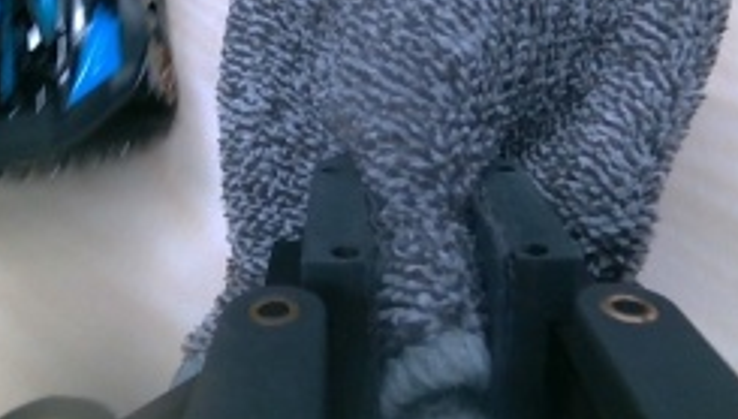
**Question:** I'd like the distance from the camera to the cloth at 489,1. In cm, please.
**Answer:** Close to 8.5 centimetres.

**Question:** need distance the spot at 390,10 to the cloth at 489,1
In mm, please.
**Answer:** That's roughly 13 millimetres.

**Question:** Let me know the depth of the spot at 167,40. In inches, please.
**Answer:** The camera is 7.4 inches from the spot at 167,40.

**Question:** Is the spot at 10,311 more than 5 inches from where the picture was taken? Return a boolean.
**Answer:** true

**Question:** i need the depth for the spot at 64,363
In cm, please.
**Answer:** Depth: 16.2 centimetres.

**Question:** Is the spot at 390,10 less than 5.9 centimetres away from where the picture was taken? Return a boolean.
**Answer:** false

